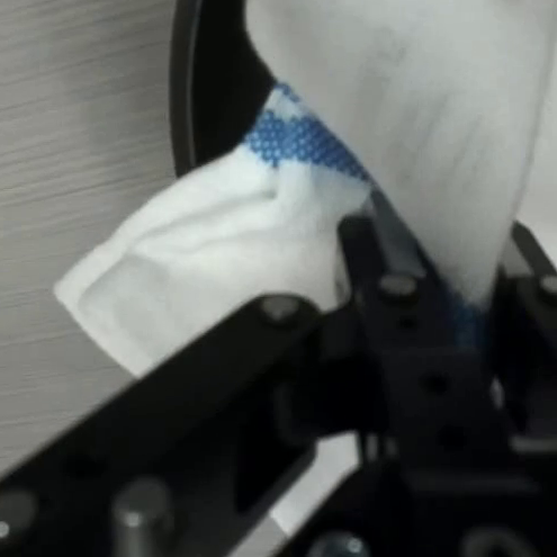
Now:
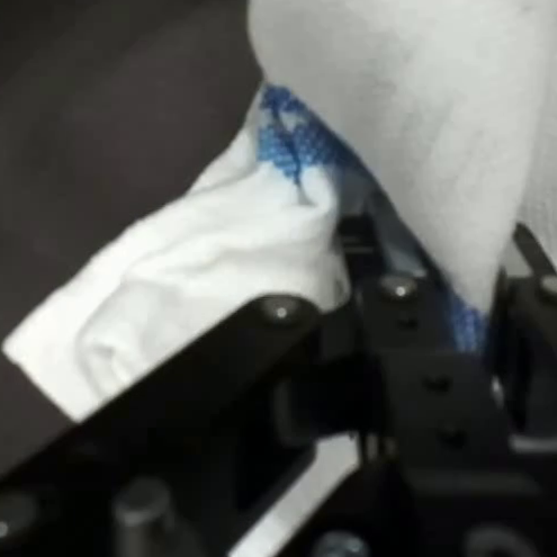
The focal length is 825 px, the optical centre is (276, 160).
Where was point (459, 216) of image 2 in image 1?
moved
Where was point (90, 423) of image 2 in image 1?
on the gripper
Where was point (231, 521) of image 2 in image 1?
on the gripper
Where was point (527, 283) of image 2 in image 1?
on the gripper
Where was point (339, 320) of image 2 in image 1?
on the gripper
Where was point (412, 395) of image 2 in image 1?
on the gripper
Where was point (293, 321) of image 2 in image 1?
on the gripper
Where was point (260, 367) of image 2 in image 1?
on the gripper
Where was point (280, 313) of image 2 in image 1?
on the gripper
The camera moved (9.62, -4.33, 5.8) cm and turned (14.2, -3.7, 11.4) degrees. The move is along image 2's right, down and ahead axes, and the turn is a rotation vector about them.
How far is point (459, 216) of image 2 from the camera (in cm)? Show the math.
Same point in image 1: it moved, so can't triangulate
Estimated depth: about 14.6 cm
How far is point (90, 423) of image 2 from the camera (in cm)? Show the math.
Same point in image 1: it moves with the camera, so can't triangulate
Estimated depth: about 9.6 cm
